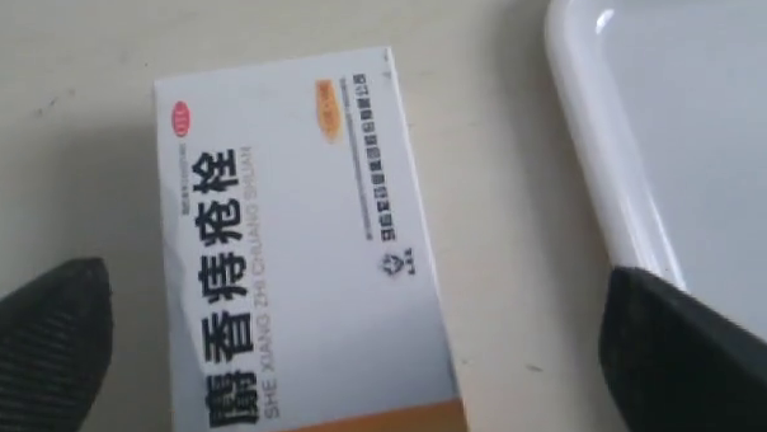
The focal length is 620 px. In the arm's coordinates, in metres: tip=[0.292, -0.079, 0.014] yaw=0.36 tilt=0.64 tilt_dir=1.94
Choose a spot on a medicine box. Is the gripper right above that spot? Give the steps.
Medicine box: pixel (304, 271)
Going straight down, the gripper lands at: (366, 308)
Gap right in the picture ≈ -0.012 m
Gap up in the picture ≈ 0.007 m
Picture right, in the arm's axes = (cos(yaw), sin(yaw)) = (cos(0.36), sin(0.36)) = (0.936, 0.352)
Picture up, in the arm's axes = (-sin(yaw), cos(yaw)) = (-0.352, 0.936)
Move = gap right × picture right + gap up × picture up = -0.012 × (0.936, 0.352) + 0.007 × (-0.352, 0.936) = (-0.014, 0.002) m
New position = tip + move = (0.292, -0.079) + (-0.014, 0.002) = (0.278, -0.077) m
Length of the move = √((-0.014)² + 0.002²) = 0.014 m
Lined up (within 0.02 m)? 0.014 < 0.02, so yes
